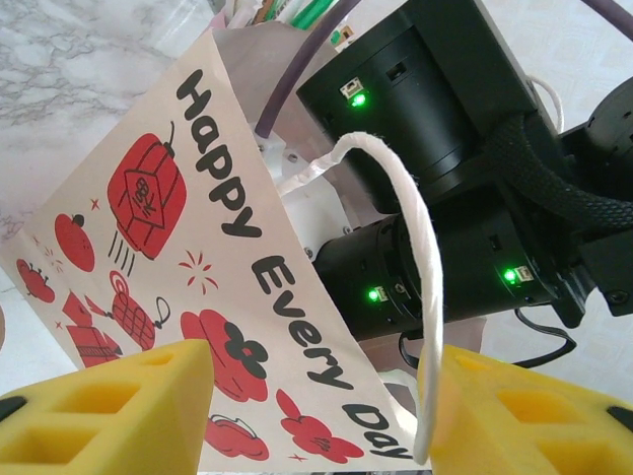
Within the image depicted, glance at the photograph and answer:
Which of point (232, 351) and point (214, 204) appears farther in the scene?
point (232, 351)

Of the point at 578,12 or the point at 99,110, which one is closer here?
the point at 99,110

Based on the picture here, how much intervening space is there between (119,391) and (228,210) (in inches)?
3.32

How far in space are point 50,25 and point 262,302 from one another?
1.371 feet

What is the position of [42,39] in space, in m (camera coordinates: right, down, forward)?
(-0.268, -0.194, 0.382)

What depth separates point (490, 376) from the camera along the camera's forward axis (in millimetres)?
73

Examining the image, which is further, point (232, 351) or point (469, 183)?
point (232, 351)

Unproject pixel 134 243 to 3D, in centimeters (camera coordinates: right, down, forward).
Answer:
(-8.4, 0.3, 18.1)

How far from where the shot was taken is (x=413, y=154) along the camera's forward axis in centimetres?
13.3

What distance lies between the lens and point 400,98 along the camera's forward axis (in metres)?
0.127

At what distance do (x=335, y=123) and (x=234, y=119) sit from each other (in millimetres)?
34

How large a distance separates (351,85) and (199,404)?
0.337ft

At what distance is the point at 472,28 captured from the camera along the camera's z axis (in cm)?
11.7

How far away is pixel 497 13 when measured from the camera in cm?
48.8

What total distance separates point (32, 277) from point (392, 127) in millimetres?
266

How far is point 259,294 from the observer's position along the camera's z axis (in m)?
0.156

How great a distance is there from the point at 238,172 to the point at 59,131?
0.316 meters

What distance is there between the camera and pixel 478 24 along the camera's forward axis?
0.381 feet

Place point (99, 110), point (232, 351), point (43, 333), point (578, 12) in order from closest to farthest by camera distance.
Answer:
point (232, 351) < point (43, 333) < point (99, 110) < point (578, 12)

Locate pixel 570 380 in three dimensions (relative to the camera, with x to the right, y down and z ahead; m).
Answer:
(0.355, 0.199, 0.552)

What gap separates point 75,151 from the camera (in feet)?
1.203

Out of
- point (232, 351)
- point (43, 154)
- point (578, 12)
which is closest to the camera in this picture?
point (232, 351)

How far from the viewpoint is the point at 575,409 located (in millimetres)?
63
